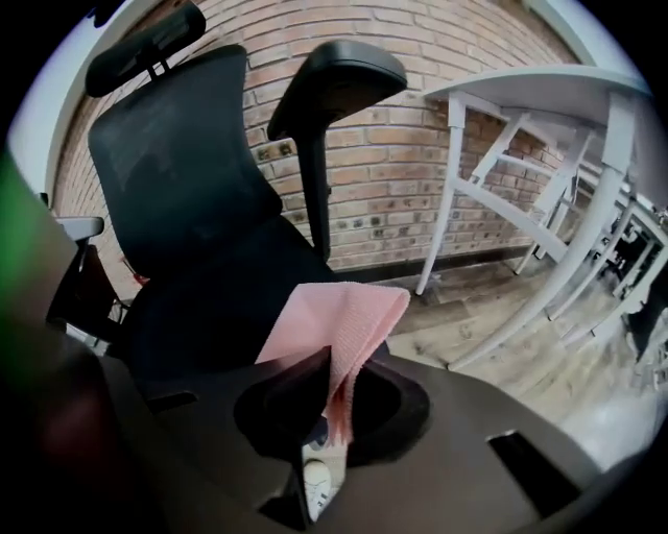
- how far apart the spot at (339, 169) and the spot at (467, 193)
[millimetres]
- Close to 375 millimetres.
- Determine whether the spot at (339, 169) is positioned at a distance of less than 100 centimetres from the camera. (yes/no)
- Yes.
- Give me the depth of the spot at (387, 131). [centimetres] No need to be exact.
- Approximately 38 centimetres.
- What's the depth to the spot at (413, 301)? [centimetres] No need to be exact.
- Roughly 68 centimetres.
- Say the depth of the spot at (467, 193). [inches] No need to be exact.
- The spot at (467, 193) sits about 12 inches away.
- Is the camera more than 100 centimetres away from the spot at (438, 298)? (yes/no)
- No.
